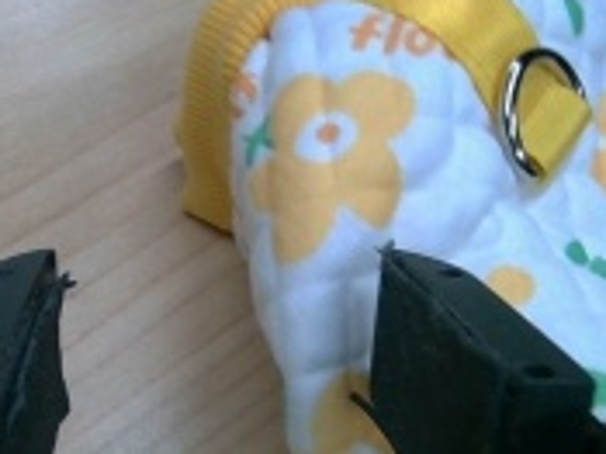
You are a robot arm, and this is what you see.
[request] For this image, determine the depth of pixel 396,448. Give it in centimetres. Format: JSON
[reply] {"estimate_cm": 9.2}
[request] Going by depth from the camera, is the yellow ribbed cuff at 240,43 the nearer one relative to pixel 413,355? Format: JSON
[reply] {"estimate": false}
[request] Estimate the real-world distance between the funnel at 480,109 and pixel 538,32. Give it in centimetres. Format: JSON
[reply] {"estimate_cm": null}
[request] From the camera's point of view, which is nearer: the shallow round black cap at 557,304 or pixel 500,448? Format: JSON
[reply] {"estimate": null}
